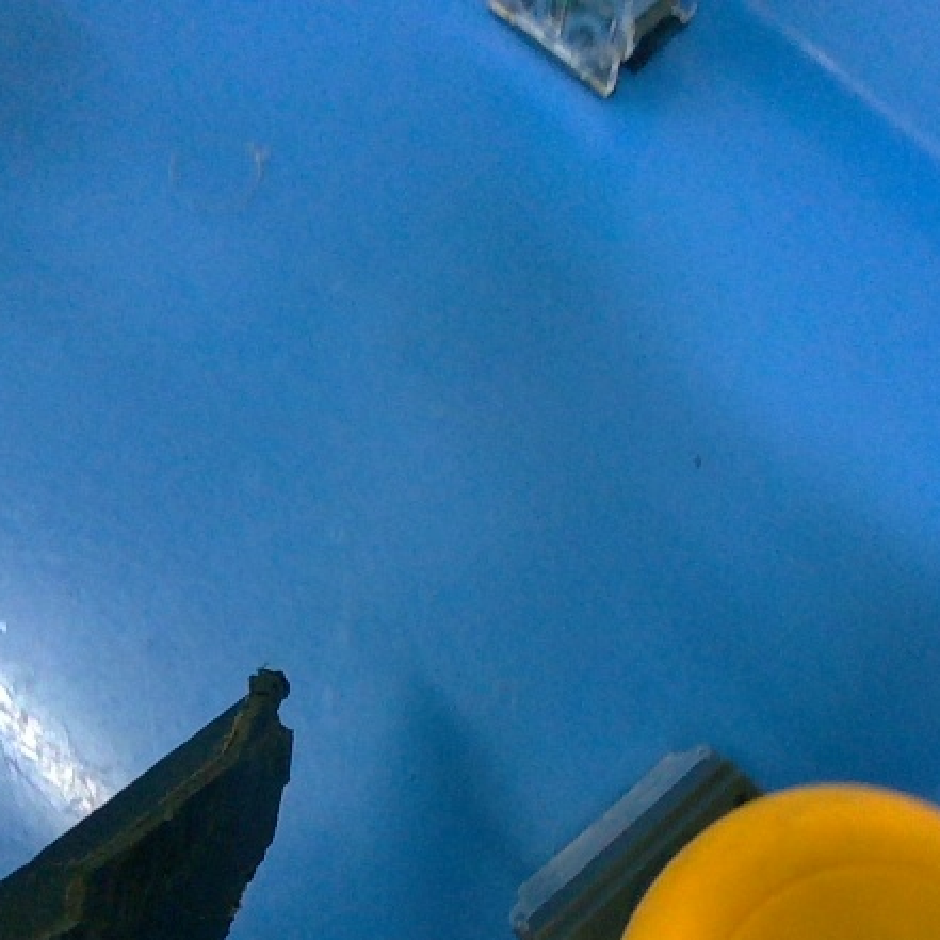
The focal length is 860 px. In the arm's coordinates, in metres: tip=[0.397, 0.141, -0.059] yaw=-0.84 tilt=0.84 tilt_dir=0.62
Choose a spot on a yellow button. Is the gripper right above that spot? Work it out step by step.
Yellow button: pixel (847, 906)
Spot straight below the gripper: (588, 746)
Error right in the picture ≈ 0.010 m
Error up in the picture ≈ -0.016 m
Picture right, in the arm's axes = (cos(yaw), sin(yaw)) = (cos(-0.84), sin(-0.84)) = (0.667, -0.745)
Picture up, in the arm's axes = (-sin(yaw), cos(yaw)) = (0.745, 0.667)
Move = error right · picture right + error up · picture up = 0.010 · (0.667, -0.745) + (-0.016) · (0.745, 0.667) = (-0.005, -0.018) m
Target = tip + move = (0.397, 0.141) + (-0.005, -0.018) = (0.392, 0.123) m
Length of the move = √((-0.005)² + (-0.018)²) = 0.019 m
Lined up (within 0.02 m)? 0.019 < 0.02, so yes
